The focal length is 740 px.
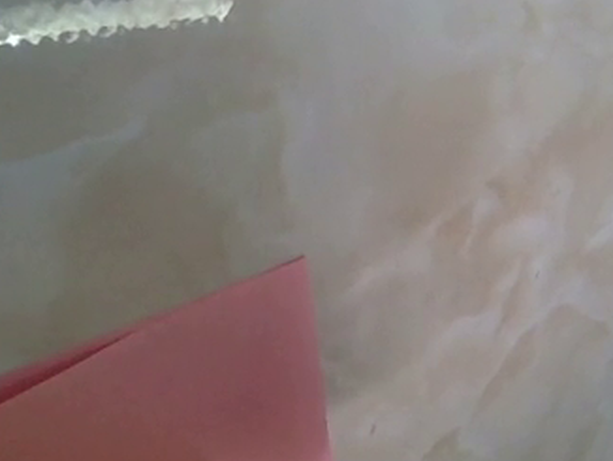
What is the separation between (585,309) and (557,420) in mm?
24

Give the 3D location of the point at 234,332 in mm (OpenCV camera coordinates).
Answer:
(-9, 12, 88)

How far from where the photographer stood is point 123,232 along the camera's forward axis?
0.077m

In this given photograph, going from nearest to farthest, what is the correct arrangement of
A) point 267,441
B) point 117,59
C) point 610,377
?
point 117,59
point 267,441
point 610,377

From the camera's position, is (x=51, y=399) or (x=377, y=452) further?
(x=377, y=452)

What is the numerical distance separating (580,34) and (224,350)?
0.076 meters

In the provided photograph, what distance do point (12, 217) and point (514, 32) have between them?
7.3 centimetres

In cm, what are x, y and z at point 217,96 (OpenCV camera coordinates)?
(-0.9, -1.4, 8.0)

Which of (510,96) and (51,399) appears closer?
(51,399)

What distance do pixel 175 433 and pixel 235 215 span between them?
1.05 inches

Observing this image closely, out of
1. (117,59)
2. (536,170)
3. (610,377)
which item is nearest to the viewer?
(117,59)

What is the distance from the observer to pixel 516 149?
0.114 m

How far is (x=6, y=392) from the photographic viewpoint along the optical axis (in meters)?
0.073

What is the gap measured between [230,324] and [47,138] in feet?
0.100

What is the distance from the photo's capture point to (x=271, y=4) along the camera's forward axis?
0.266ft

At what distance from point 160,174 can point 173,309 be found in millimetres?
15

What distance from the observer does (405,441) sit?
0.116 metres

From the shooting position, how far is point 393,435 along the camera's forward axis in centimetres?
11.4

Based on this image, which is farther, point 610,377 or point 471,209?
point 610,377

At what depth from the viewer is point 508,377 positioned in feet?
0.429

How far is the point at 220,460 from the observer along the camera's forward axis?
0.092 m

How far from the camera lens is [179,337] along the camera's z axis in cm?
8.4

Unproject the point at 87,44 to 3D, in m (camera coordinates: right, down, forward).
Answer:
(-0.020, -0.017, 0.070)
